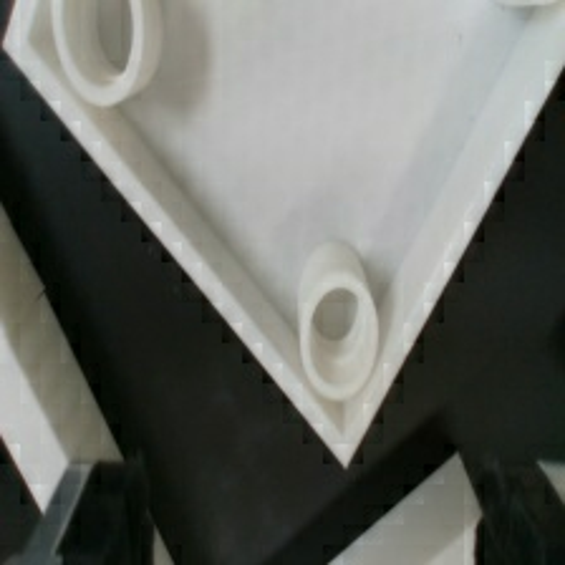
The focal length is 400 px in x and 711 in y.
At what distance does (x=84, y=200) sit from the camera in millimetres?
183

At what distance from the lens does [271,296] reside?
0.19 meters

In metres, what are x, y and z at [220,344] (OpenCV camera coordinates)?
(-0.033, 0.018, 0.197)

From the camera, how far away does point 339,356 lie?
181 millimetres

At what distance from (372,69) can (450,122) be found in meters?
0.04

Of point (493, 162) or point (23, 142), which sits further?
point (23, 142)

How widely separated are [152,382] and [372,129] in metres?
0.13

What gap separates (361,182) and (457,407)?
0.08 m

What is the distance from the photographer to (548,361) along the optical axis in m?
0.20

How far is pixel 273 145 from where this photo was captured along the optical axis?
0.18 metres

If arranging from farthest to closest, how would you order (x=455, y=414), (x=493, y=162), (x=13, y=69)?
(x=455, y=414) > (x=13, y=69) > (x=493, y=162)

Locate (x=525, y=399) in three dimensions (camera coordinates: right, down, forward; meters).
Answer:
(0.122, 0.035, 0.204)

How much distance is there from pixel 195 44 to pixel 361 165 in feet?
0.26

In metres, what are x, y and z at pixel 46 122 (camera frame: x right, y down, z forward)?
(-0.106, -0.039, 0.176)

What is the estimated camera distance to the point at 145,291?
191 millimetres

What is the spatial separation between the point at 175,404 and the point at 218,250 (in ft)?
0.19

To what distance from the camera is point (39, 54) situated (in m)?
0.15

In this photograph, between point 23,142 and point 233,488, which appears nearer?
point 23,142

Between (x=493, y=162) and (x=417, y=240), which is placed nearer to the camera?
(x=493, y=162)

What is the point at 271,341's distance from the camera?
16.6 centimetres

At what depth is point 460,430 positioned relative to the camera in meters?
0.21

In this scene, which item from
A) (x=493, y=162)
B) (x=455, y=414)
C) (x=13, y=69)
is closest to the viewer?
(x=493, y=162)

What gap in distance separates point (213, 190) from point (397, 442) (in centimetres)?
11.8
